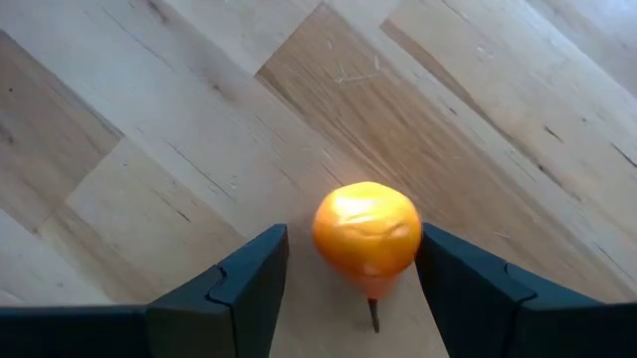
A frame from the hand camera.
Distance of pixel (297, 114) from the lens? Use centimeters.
The distance from the camera to pixel (297, 114) is 11.3 cm.
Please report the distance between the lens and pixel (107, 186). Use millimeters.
From the lens, pixel (107, 186) is about 108 mm away.
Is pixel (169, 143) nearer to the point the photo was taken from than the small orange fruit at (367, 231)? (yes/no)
no
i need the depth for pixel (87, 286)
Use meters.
The range from the camera to pixel (87, 286) is 0.105 m.
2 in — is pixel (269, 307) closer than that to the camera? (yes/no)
no
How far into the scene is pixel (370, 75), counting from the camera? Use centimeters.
Looking through the camera, pixel (370, 75) is about 11.6 cm away.
